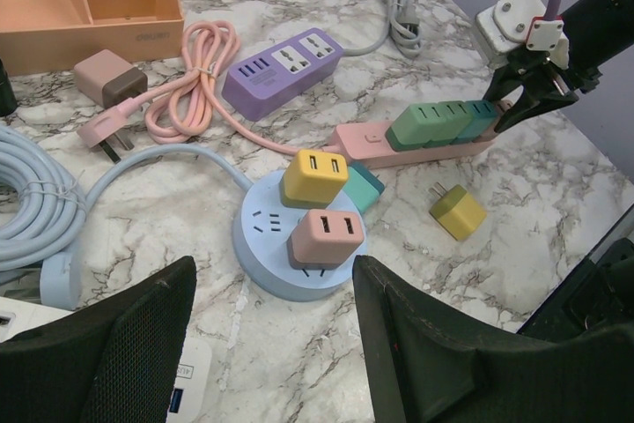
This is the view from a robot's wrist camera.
(1) if the fingers only open to 30 mm, is the pink plug at (324, 238) narrow enough for them?
A: Yes
B: No
Solution: B
(2) Hey, how would you shift the yellow plug at (315, 176) so it ends up where the pink plug at (324, 238) is? Use the camera's left/right, up/down and forward/back.
A: right: 4 mm, then up: 43 mm, then back: 26 mm
B: right: 4 mm, then down: 43 mm, then back: 26 mm
Solution: B
